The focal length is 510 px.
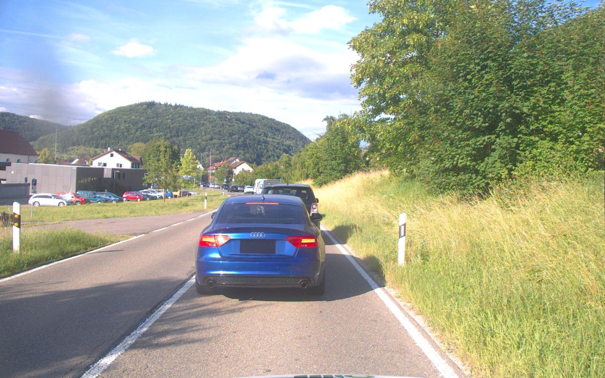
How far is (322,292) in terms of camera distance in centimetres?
655

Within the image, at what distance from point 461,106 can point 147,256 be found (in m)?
10.8

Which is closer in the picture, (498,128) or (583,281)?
(583,281)

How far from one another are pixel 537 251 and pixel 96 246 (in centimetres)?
991

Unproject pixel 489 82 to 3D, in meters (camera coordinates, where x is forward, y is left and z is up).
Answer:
(16.58, -5.93, 3.21)

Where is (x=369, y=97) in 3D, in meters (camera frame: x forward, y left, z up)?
(26.28, -3.20, 4.35)

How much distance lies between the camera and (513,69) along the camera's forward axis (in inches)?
622

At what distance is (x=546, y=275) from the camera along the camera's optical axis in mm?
6510

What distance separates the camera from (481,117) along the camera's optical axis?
55.2 feet

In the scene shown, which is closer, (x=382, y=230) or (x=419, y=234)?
(x=419, y=234)

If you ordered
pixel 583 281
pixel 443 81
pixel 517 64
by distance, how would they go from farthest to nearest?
pixel 443 81
pixel 517 64
pixel 583 281

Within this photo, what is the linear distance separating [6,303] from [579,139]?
15.4 meters

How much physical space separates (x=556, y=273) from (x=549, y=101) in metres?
11.6

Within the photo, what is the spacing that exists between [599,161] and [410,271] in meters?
12.7

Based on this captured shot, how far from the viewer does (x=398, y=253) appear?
430 inches

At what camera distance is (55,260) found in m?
10.1

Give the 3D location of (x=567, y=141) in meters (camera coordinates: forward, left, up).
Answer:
(15.65, -7.99, 1.29)

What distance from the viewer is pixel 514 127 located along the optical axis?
17.1 metres

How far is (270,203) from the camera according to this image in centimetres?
730

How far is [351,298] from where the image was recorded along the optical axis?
7.04 m

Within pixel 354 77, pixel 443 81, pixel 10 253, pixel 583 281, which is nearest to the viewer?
pixel 583 281

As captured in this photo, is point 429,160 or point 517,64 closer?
point 517,64

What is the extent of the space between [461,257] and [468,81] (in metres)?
11.5
